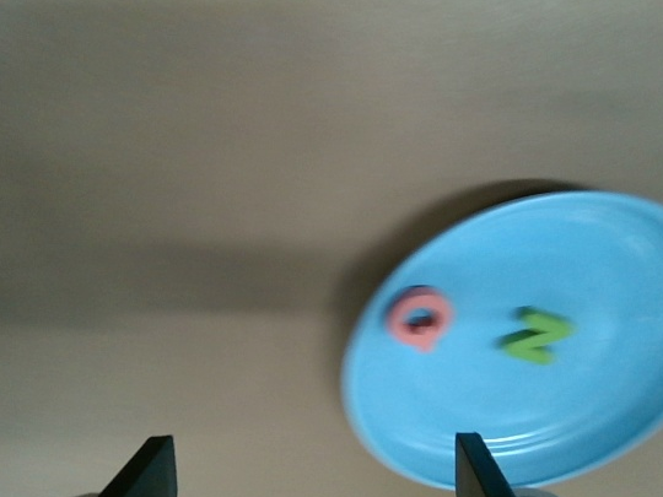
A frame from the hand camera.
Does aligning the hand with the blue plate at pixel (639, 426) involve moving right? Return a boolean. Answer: True
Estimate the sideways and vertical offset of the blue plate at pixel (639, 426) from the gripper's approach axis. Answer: Right: 18.6 centimetres, down: 4.7 centimetres.
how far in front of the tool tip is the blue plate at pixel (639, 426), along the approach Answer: About 11.0 centimetres.
